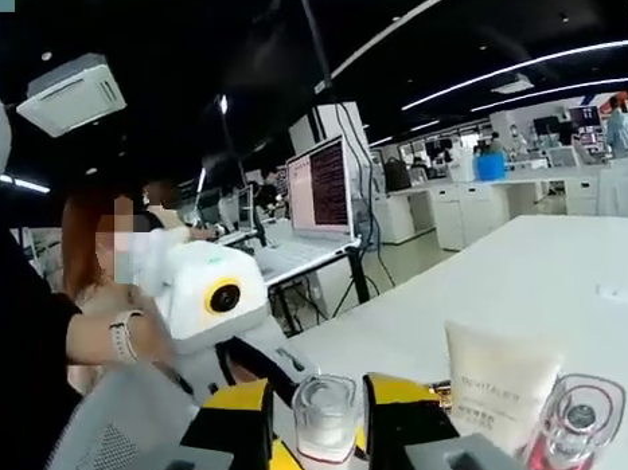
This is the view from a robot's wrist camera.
- Which of pixel (408,255) and pixel (340,167) is at the front, depth-wise? Tell me briefly.
- Going with pixel (340,167).
- Depth-wise, which is further back, pixel (374,267) or pixel (318,416)? Answer in a sentence.
- Pixel (374,267), it's more distant.
- How far away does pixel (534,136) sit from the point where this was shot? Tell me briefly.
- Depth: 11.8 ft.
- Can you tell me which is farther away, pixel (449,253) or pixel (377,390)? Answer in a sentence.
- Pixel (449,253), it's more distant.
- How far apart, point to point, are pixel (408,255) and pixel (374,267)? Tell me briefly.
- roughly 1.4 ft
